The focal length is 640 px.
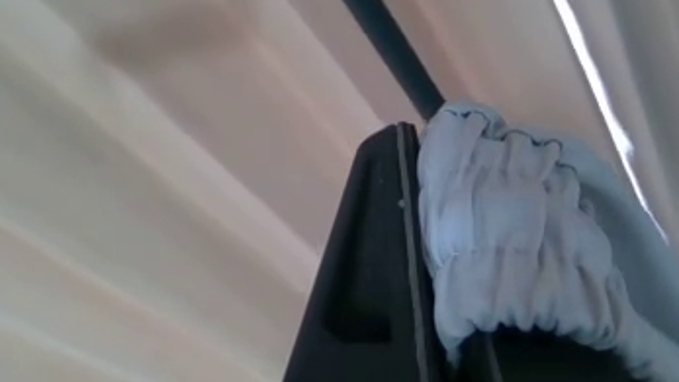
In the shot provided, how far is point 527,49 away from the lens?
682mm

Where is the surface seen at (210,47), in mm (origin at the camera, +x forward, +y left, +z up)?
(653, 132, 145)

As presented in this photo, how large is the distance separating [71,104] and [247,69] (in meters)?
0.184

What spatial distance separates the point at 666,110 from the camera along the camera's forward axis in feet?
2.499

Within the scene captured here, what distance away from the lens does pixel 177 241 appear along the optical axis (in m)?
0.837

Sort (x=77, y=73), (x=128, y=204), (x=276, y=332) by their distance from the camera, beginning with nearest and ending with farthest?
(x=77, y=73), (x=128, y=204), (x=276, y=332)

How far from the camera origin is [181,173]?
75.3cm

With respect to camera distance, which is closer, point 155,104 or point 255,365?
point 155,104

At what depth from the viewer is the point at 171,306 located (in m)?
0.916

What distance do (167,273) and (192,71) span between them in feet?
1.069

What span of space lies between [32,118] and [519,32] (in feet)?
1.699

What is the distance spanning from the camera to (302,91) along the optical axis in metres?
0.720

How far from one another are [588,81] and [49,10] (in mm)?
550

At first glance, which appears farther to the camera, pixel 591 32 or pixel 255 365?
pixel 255 365

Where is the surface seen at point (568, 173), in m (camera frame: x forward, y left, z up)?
(0.094, -0.034, 0.003)

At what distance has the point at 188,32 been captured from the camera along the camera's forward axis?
0.634 meters

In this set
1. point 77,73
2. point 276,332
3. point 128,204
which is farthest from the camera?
point 276,332

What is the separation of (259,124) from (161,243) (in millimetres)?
226

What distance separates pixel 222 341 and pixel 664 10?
2.508ft

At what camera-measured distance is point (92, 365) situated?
0.972 meters

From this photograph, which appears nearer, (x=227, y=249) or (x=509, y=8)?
(x=509, y=8)

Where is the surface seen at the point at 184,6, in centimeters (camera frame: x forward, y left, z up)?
(61.9, 14.9, 17.7)

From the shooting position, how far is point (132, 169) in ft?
2.441
